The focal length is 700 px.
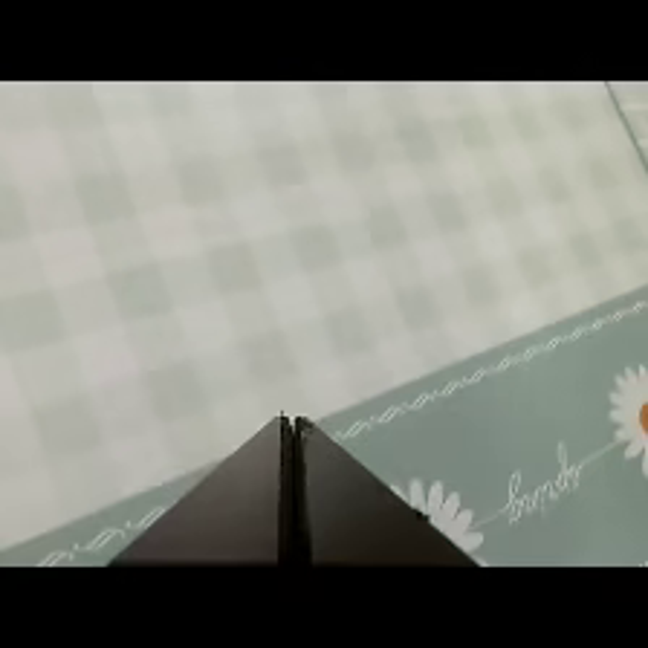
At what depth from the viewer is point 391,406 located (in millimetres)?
571

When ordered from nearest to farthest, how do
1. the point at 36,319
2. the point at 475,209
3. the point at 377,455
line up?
the point at 36,319 < the point at 377,455 < the point at 475,209

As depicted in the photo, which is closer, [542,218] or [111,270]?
[111,270]

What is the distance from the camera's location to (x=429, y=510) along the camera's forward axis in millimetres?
561

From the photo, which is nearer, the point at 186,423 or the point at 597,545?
the point at 186,423

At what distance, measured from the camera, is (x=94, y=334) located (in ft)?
1.57

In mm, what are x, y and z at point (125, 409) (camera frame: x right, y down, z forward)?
(-120, 51, 476)

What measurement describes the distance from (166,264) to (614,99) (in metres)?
0.59

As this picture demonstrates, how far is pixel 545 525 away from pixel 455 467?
103 mm

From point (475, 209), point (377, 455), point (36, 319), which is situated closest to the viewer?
point (36, 319)

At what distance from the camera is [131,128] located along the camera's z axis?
0.53 meters

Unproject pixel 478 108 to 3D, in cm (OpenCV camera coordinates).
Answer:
(17.9, -23.0, 70.2)

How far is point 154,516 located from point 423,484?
0.22m

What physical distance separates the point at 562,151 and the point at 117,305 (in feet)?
1.68

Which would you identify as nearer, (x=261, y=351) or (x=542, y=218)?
(x=261, y=351)

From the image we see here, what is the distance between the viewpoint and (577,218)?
72.6 centimetres

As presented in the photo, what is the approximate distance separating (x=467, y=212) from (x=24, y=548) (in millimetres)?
472

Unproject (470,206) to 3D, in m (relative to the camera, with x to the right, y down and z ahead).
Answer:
(0.161, -0.123, 0.663)

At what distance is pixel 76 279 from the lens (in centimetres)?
48.3

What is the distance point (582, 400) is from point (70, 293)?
474 millimetres

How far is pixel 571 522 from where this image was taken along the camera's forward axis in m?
0.62

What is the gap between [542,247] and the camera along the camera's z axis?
69.2 centimetres

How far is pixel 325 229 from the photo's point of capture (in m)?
0.58
